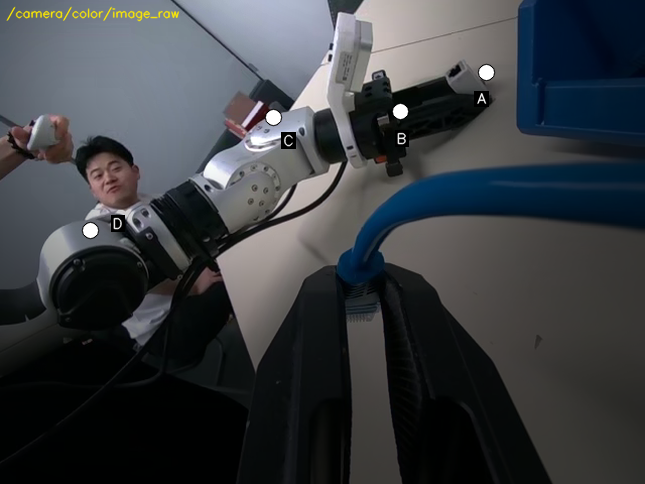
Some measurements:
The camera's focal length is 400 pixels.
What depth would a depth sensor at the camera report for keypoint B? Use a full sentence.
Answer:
Keypoint B sits 12.3 inches from the camera.
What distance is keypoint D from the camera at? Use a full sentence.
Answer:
From the viewpoint of this photo, keypoint D is 11.6 inches away.
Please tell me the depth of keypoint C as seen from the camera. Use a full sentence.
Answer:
The camera's distance to keypoint C comes out to 14.5 inches.
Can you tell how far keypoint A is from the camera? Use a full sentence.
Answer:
In camera coordinates, keypoint A has a depth of 12.9 inches.
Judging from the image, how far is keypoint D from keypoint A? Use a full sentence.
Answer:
The estimated distance from keypoint A to keypoint D is 13.3 inches.
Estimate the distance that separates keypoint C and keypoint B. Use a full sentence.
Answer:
The distance of keypoint C from keypoint B is about 4.7 inches.
